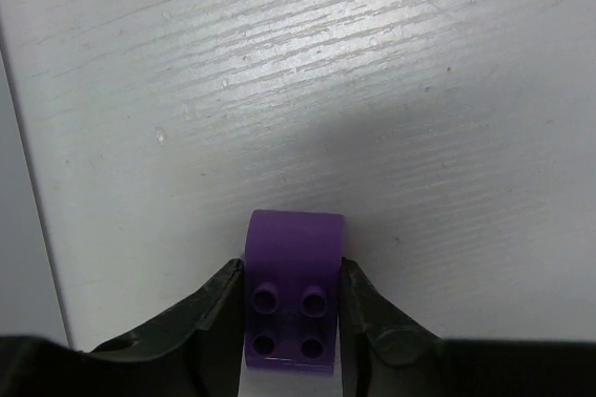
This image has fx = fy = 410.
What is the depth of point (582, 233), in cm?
14.1
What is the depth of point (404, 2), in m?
0.125
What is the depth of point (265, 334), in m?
0.135
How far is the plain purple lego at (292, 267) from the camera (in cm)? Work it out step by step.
Actual size ≈ 5.4 cm
Opposite edges: (284, 369), (297, 212)
Size in the image = √((297 − 284)² + (369 − 212)²) = 158 px
Distance from the camera = focal length × actual size ÷ size in the image = 410 × 5.4 ÷ 158 = 14.0 cm
